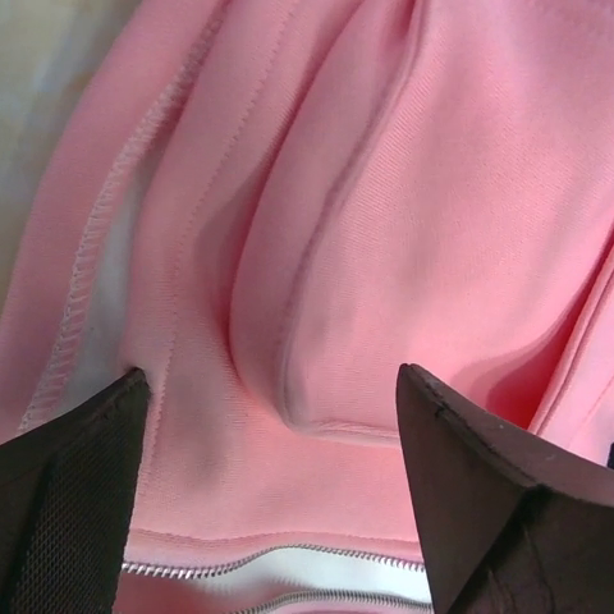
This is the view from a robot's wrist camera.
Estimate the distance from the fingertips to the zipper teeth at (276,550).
8.8 cm.
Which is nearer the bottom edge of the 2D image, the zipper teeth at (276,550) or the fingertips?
The zipper teeth at (276,550).
